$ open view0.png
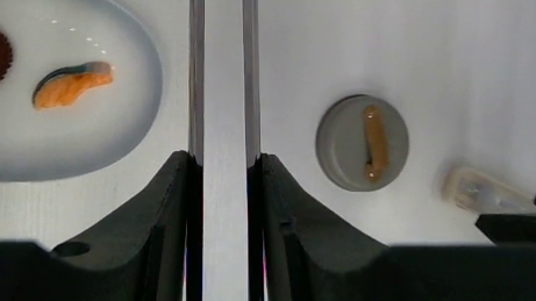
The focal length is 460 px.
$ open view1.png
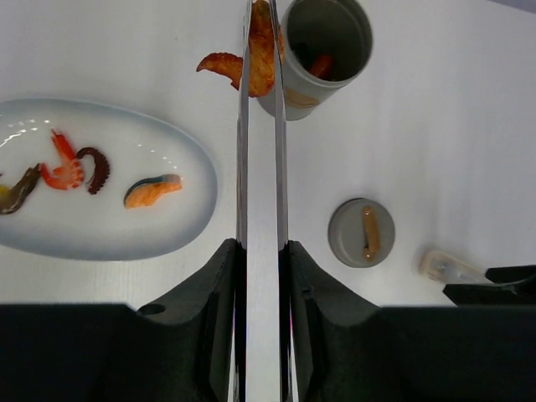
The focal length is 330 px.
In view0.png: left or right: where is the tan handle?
Right.
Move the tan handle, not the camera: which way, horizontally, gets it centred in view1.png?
Left.
